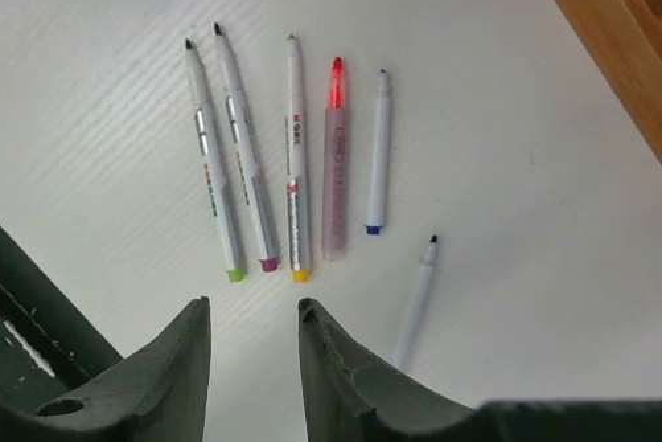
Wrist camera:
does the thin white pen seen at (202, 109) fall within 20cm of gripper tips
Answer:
yes
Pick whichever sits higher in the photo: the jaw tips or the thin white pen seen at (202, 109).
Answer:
the thin white pen seen at (202, 109)
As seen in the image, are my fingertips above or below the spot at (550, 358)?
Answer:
above
